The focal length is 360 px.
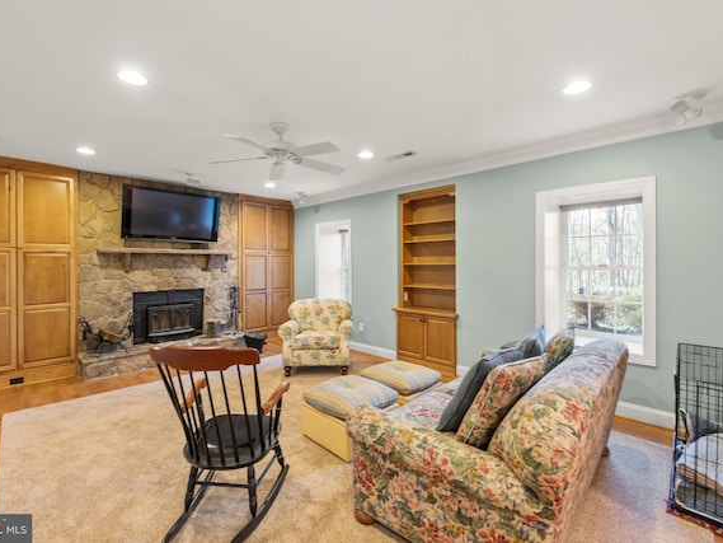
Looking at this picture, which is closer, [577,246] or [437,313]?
[577,246]

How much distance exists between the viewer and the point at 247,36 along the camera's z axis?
191cm

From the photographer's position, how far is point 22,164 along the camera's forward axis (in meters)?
4.03

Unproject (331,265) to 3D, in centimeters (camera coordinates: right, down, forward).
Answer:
(-56, -12, 658)

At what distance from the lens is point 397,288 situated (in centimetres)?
524

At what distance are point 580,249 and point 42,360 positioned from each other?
6243 mm

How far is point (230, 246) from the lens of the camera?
6.05 m

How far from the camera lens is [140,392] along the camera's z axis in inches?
153

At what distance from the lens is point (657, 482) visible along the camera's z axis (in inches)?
93.5

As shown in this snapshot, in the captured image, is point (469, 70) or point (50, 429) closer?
point (469, 70)

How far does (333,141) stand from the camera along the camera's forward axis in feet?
11.7

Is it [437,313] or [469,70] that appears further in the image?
[437,313]

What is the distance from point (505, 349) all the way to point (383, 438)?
34.6 inches

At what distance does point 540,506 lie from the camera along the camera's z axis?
131 cm

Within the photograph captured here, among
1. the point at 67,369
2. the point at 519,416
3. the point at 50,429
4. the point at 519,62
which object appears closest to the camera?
the point at 519,416

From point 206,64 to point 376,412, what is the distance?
2240 mm

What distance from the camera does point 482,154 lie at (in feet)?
13.3

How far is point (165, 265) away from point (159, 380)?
1820 mm

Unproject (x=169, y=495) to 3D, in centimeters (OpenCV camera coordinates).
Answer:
(-117, 136, 217)

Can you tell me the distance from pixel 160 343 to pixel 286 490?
12.3 feet

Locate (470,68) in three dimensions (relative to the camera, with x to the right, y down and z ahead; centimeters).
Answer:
(67, -126, 227)

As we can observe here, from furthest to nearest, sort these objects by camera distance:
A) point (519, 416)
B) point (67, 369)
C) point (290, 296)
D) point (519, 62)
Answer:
1. point (290, 296)
2. point (67, 369)
3. point (519, 62)
4. point (519, 416)

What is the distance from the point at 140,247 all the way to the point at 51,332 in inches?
57.9
